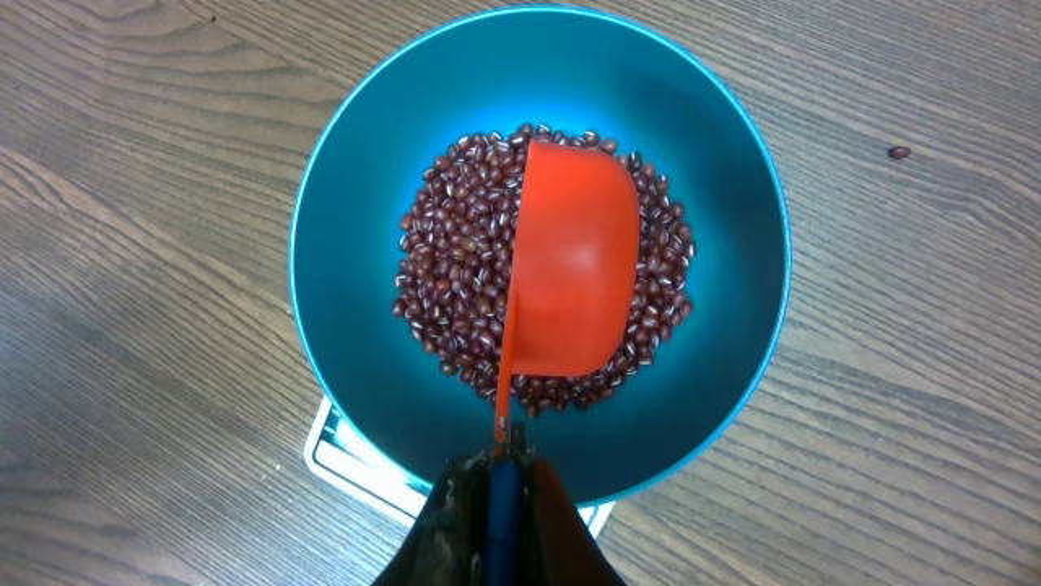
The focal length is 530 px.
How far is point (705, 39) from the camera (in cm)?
26.5
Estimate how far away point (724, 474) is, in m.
0.26
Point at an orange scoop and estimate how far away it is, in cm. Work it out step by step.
Location: (576, 241)
Edge pixels: (510, 291), (628, 305)
Apparent span = sqrt((628 - 510)^2 + (305 - 291)^2) = 119 px
Real span: about 2.8 cm
Depth = focal length * real span / apparent span = 530 * 2.8 / 119 = 12.5 cm
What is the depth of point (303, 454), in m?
0.29
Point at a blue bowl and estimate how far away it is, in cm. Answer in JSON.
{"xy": [570, 67], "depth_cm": 19.7}
